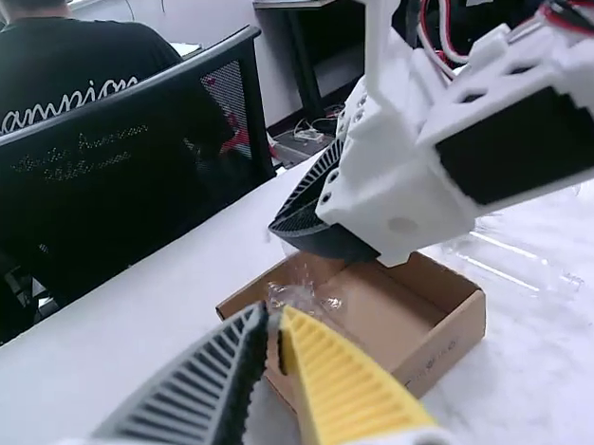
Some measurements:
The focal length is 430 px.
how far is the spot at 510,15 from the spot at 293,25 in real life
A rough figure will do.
1107 millimetres.
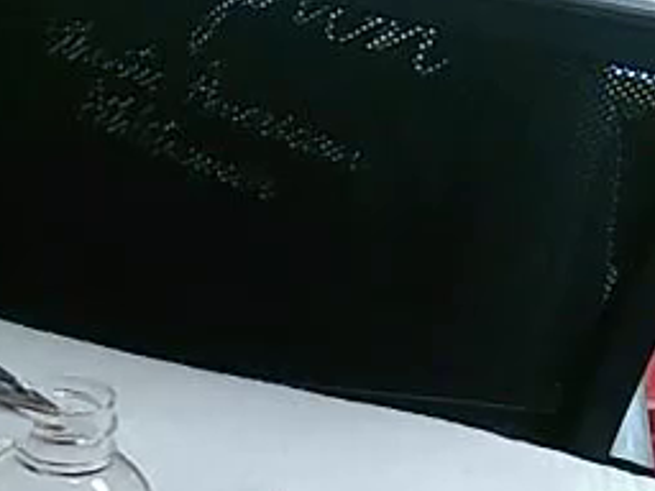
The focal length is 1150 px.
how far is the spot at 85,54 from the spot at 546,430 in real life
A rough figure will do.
370 millimetres.
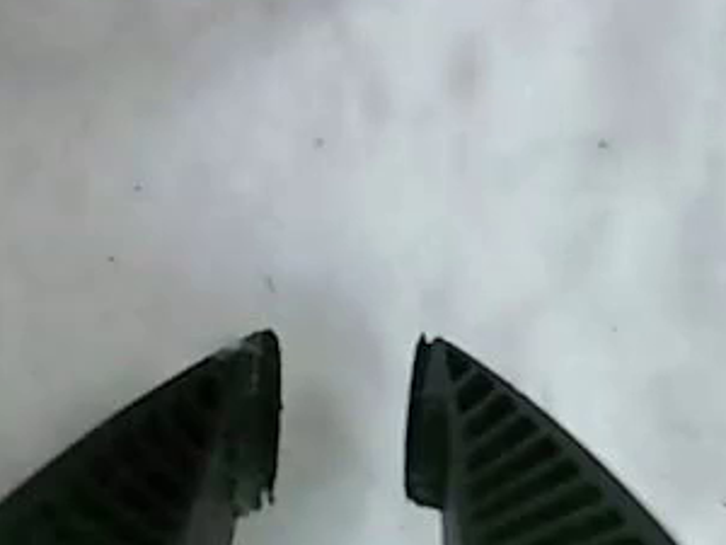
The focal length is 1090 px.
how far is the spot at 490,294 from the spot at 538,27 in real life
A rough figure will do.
47 millimetres.
